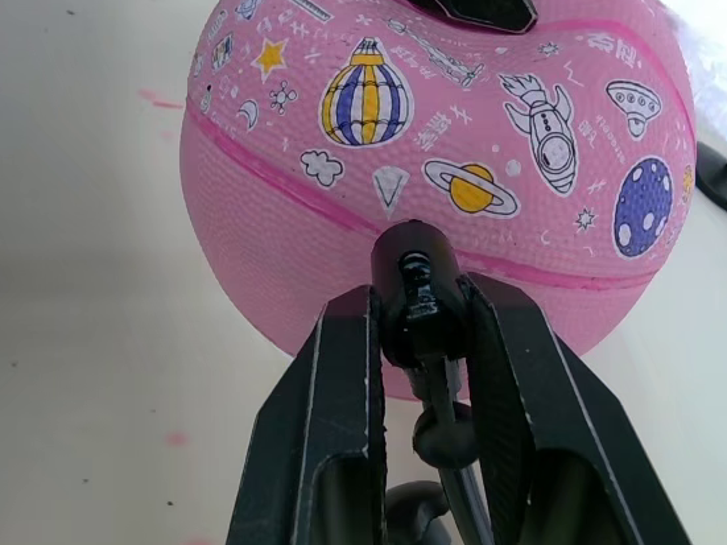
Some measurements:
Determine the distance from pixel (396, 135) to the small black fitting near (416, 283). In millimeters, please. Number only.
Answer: 38
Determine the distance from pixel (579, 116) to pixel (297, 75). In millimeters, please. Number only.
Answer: 67
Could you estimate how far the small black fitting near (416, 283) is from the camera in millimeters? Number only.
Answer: 91
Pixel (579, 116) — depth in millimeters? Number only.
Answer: 119
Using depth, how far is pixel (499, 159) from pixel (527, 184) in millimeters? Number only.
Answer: 9
